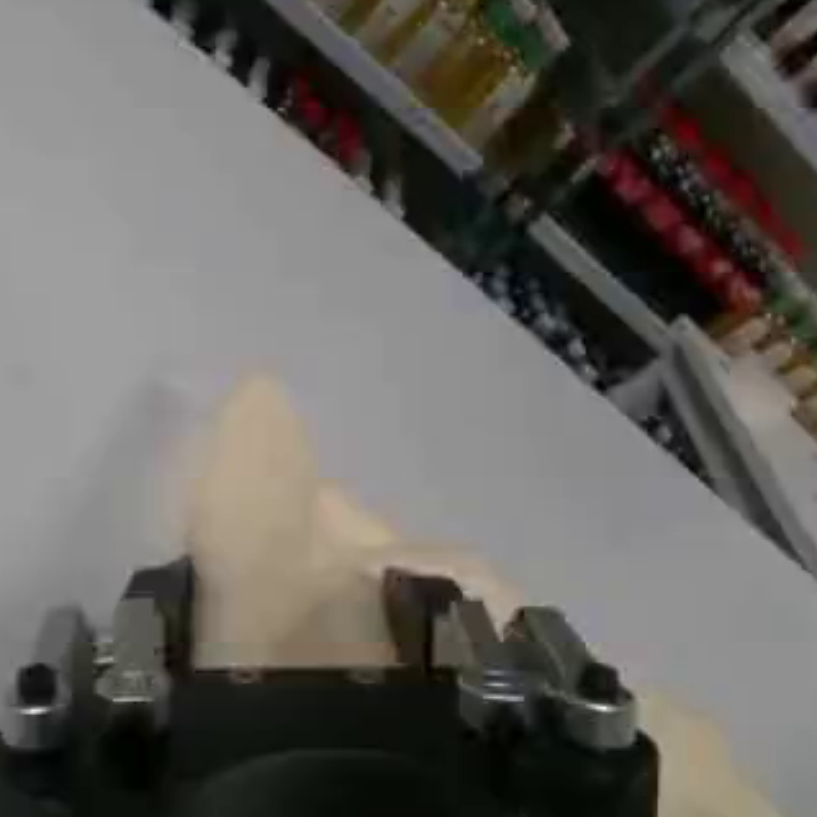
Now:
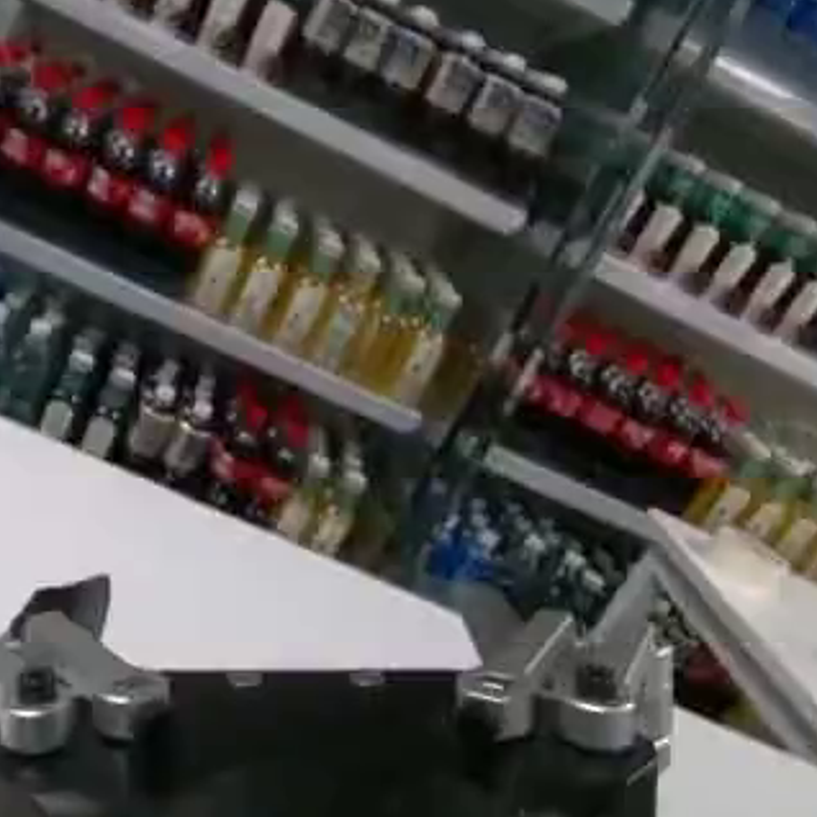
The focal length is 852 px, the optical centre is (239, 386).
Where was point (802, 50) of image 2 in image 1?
out of view
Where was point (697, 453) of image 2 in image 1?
[738, 276]
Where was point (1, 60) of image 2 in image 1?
out of view
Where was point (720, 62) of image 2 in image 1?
out of view
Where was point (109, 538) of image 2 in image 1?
[231, 146]
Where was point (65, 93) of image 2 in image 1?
out of view
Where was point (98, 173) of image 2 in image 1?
out of view
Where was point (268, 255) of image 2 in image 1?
out of view
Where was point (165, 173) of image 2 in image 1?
out of view
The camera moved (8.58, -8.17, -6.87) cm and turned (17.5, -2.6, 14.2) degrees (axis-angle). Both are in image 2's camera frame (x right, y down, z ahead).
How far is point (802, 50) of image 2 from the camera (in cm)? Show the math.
In image 1: out of view, so can't triangulate
Depth: about 132.9 cm
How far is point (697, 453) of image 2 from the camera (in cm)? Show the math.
In image 1: (738, 276)
Lens distortion: small
Without the rotation = (738, 276) rotated by (-17.5, 2.6, -14.2) degrees = (772, 410)
Parallax in x = 772 - 697 = 75 px
Pixels from centre = 772 - 239 = 533 px
Depth = (focal length * move right - pixels from centre * move ahead) / parallax = (852 * 8.58 - 533 * (-6.87)) / 75 = (7310.16 - (-3661.71)) / 75 = 10971.87 / 75 = 146.3 cm
